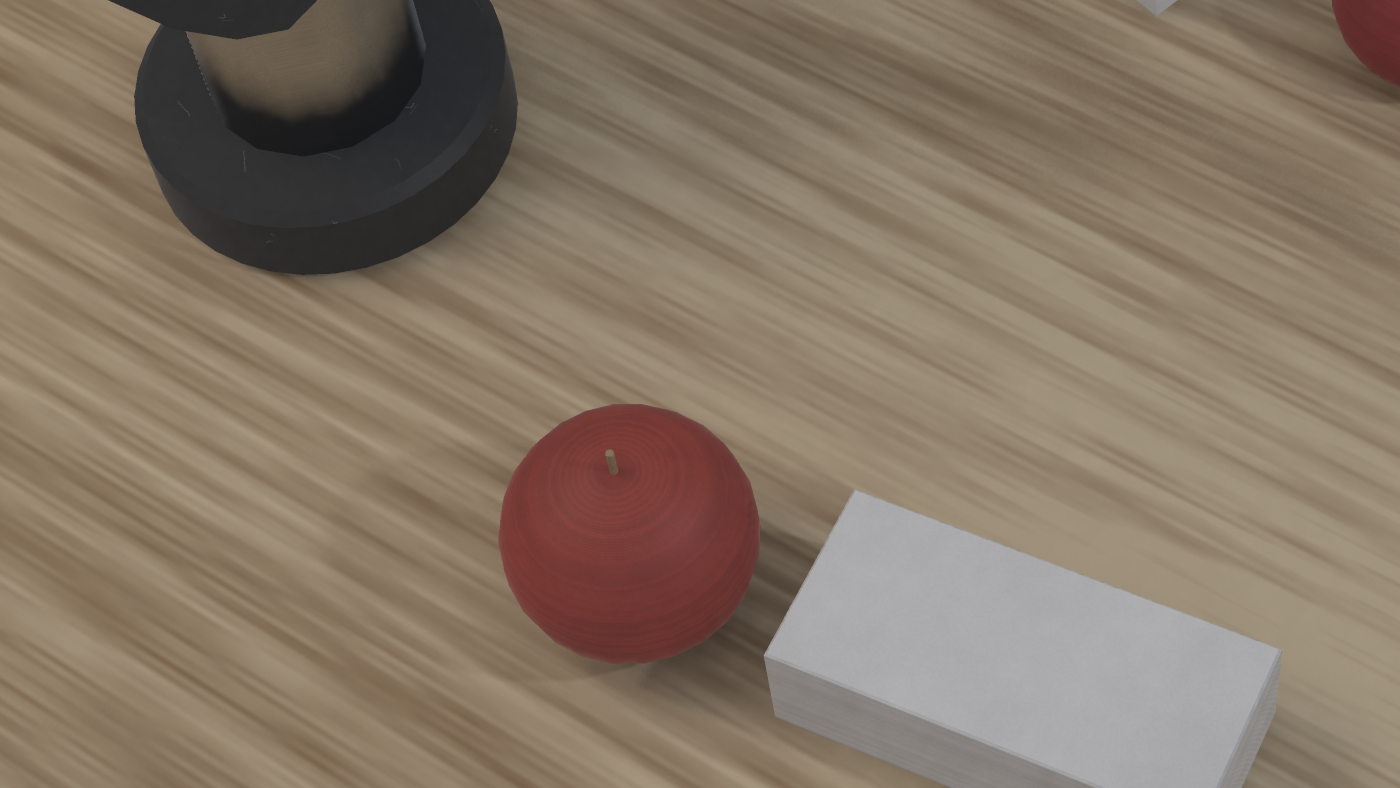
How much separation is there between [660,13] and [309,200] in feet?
0.51

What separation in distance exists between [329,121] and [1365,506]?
0.36 meters

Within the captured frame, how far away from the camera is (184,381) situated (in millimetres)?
1044

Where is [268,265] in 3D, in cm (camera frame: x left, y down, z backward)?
(14.6, -4.3, -105.7)

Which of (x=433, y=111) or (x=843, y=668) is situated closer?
(x=843, y=668)

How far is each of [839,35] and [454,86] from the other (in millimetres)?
139

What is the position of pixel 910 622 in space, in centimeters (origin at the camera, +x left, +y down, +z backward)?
(-6.2, 6.7, -91.9)

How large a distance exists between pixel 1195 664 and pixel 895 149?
0.794 feet

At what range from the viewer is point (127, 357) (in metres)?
1.05

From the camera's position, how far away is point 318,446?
3.361ft

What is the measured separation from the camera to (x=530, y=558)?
36.39 inches

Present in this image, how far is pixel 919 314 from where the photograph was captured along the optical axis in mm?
1027

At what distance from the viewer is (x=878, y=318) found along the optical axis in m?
1.03

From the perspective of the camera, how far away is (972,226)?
1.04 m

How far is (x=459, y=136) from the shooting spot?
1.04m

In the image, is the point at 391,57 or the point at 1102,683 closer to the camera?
the point at 1102,683

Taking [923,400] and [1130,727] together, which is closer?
[1130,727]
